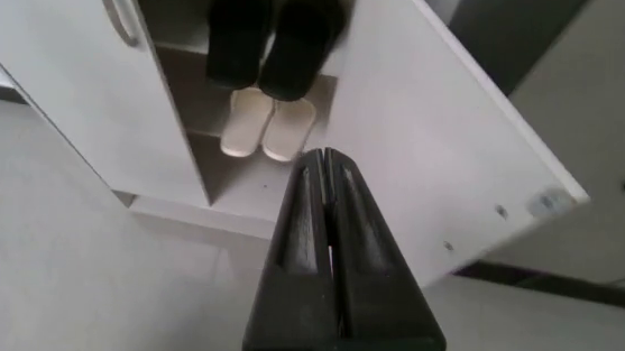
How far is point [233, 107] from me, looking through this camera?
Around 718mm.
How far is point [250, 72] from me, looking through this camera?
Around 536mm.
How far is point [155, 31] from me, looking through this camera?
Around 569mm.
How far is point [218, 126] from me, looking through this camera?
Around 701mm.
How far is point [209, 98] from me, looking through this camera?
Around 732mm.
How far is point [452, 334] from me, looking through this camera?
Around 885mm.
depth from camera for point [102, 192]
Around 977mm.
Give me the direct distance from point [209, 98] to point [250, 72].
Around 228mm.
